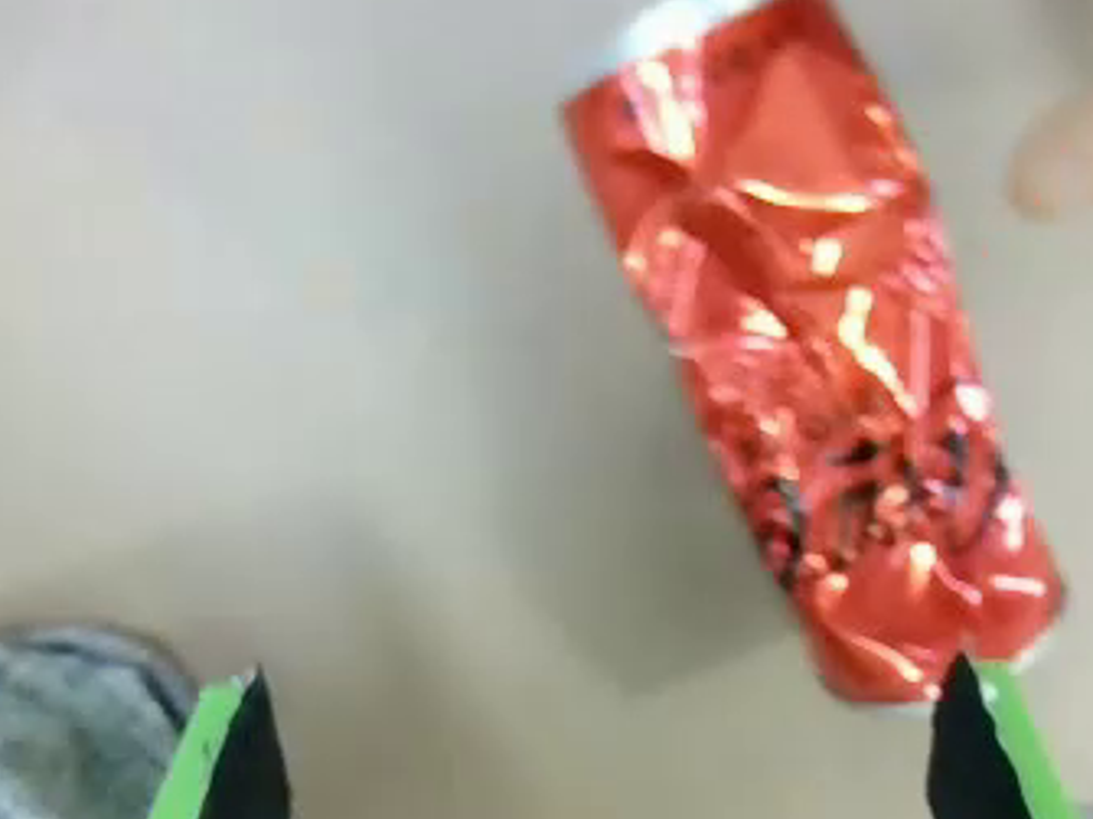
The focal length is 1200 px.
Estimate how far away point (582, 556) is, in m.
0.234
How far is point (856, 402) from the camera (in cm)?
18.4
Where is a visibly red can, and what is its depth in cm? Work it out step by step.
Pixel: (748, 158)
Opposite edges: (690, 396), (953, 280)
Apparent size = sqrt((953 - 690)**2 + (396 - 280)**2) = 287 px
True size ~ 4.7 cm
Distance from the camera = focal length * true size / apparent size = 1200 * 4.7 / 287 = 19.7 cm
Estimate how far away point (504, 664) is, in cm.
23.5
